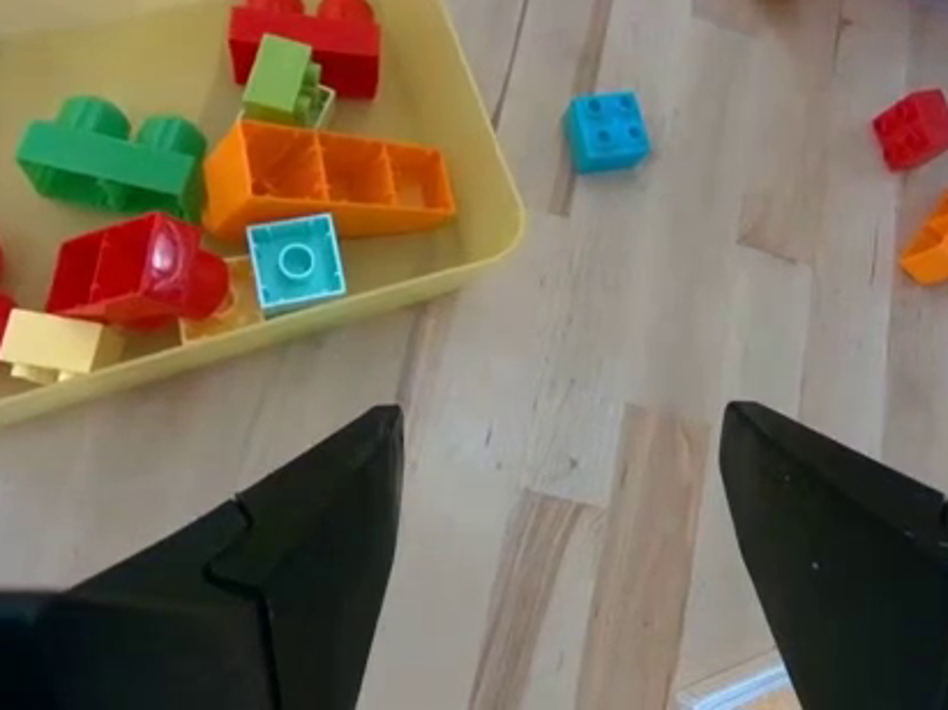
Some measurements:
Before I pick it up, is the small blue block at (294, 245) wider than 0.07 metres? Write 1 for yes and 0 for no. 0
